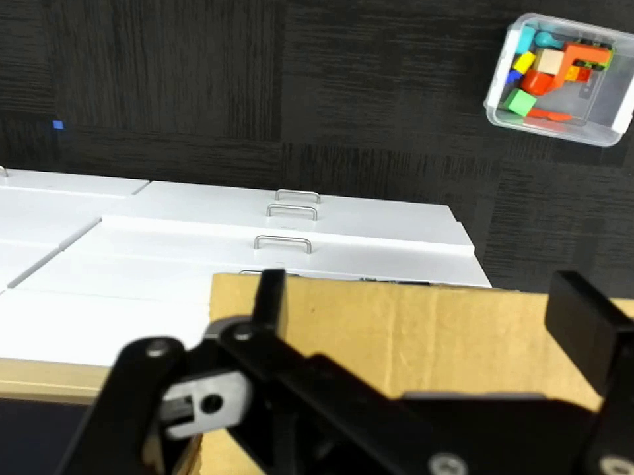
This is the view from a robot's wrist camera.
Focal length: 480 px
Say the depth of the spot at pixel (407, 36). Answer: 1.21 m
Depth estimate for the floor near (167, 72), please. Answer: 1.29 m
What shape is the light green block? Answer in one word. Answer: Cube
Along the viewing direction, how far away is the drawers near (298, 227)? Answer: 1.03 m
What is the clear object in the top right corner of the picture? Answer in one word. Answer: Bin
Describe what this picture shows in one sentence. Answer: A black gripper is over a brown cardboard-like surface, next to white drawers with metal handles, with a clear bin of colourful toys and blocks on a dark carpeted floor.
